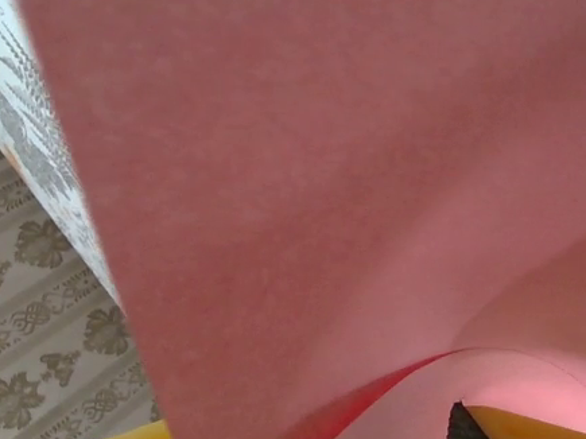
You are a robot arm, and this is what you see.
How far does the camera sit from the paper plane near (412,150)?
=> 5.6 centimetres
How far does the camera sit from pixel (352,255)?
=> 6.3 centimetres
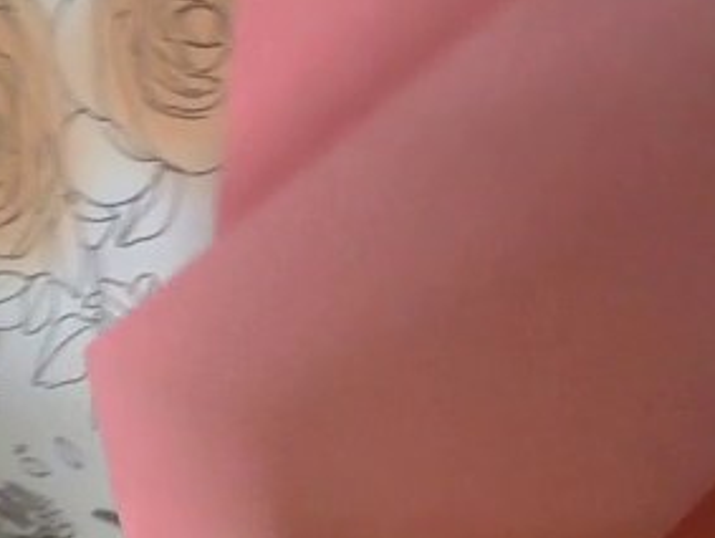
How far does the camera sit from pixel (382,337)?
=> 7.3 centimetres
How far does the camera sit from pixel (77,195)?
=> 11.6 centimetres
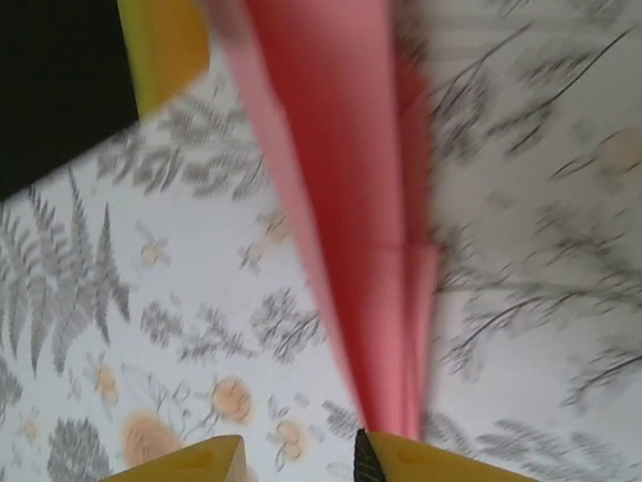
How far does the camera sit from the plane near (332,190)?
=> 15.4 centimetres
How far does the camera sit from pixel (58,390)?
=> 23.9 centimetres
